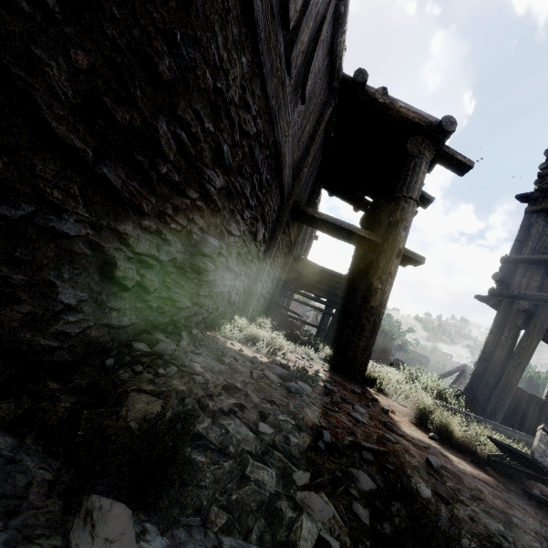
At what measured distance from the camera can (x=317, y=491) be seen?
53.9 inches

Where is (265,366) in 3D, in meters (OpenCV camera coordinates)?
(-0.08, 0.90, 2.85)

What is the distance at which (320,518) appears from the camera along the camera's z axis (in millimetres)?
1224

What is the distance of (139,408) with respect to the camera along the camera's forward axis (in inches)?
55.0

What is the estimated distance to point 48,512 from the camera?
2.80 feet

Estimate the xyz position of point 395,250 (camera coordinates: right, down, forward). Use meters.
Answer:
(2.11, -0.41, 5.08)

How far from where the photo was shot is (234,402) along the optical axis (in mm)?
1790

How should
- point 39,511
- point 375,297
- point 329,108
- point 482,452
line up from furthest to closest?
point 329,108 > point 375,297 > point 482,452 > point 39,511

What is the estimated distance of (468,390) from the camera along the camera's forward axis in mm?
6457

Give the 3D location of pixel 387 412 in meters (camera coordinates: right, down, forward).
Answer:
(1.20, 1.48, 3.11)

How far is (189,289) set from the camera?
2613 mm

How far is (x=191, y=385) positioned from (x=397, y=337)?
4119 cm

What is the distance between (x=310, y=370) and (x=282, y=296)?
14.6 feet

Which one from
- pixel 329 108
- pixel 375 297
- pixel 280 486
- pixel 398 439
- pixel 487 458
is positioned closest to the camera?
pixel 280 486

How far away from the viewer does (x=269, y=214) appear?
4389mm

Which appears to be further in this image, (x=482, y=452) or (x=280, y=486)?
(x=482, y=452)

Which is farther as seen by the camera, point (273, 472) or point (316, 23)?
point (316, 23)

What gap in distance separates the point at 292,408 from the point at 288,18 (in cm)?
297

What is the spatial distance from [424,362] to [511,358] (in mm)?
43103

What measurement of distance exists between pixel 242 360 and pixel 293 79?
2.97m

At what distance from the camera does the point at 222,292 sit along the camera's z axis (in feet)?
11.7

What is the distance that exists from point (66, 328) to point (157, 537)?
3.17 feet

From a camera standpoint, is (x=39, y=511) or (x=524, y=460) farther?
(x=524, y=460)
